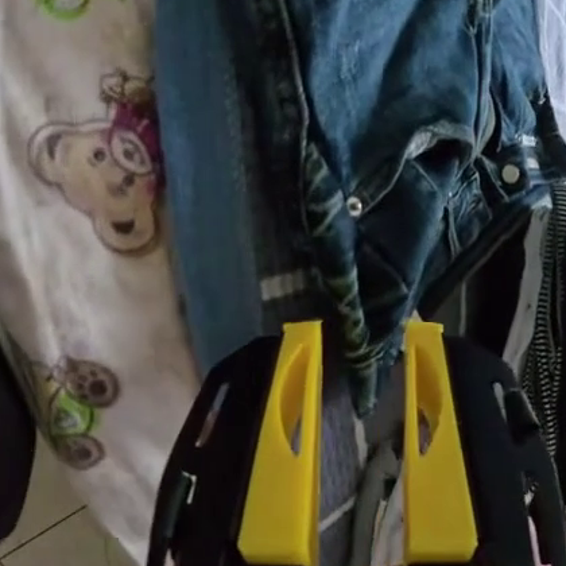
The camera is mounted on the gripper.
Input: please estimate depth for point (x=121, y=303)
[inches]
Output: About 5.9 inches.
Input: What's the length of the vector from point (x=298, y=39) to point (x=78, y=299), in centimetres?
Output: About 12.7 centimetres.
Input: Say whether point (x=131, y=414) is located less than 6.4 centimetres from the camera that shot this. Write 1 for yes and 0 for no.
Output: 0
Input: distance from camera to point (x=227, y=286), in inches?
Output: About 6.7 inches.
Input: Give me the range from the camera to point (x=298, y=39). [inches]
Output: About 5.2 inches.
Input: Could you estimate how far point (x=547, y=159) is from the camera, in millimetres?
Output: About 367 millimetres.
